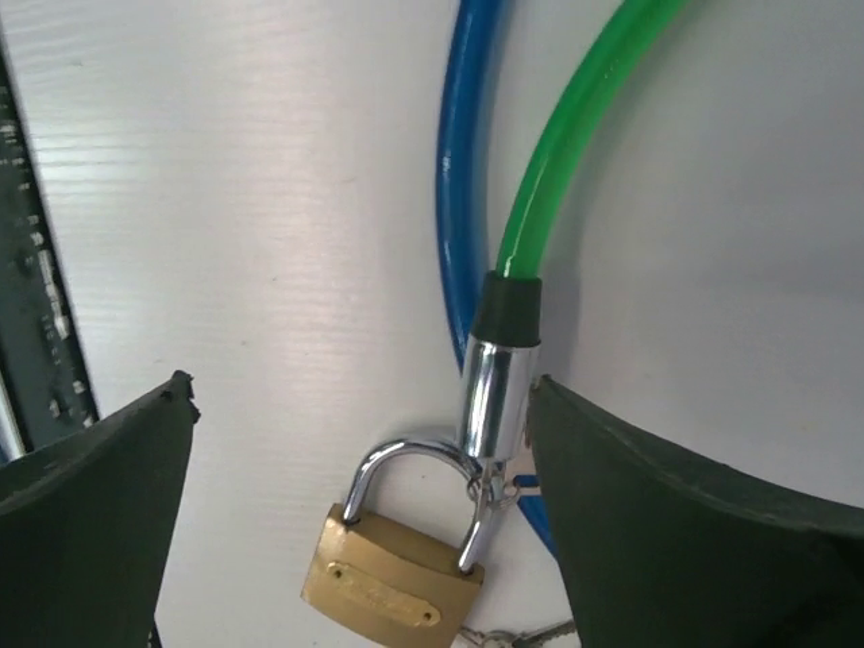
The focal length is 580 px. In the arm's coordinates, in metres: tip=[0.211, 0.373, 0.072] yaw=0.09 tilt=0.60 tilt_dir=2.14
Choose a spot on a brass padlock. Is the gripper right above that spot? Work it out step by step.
Brass padlock: pixel (390, 585)
Spot straight below the gripper: (419, 308)
Gap right in the image ≈ -0.004 m
Gap up in the image ≈ -0.114 m
Image right, in the arm's axes = (cos(yaw), sin(yaw)) = (cos(0.09), sin(0.09)) = (0.996, 0.090)
Image up, in the arm's axes = (-sin(yaw), cos(yaw)) = (-0.090, 0.996)
Move = gap right × image right + gap up × image up = -0.004 × (0.996, 0.090) + (-0.114) × (-0.090, 0.996) = (0.006, -0.114) m
Target = tip + move = (0.211, 0.373) + (0.006, -0.114) = (0.217, 0.259) m
Length of the move = √(0.006² + (-0.114)²) = 0.114 m
Lined up (within 0.02 m)? 0.114 ≥ 0.02, so no
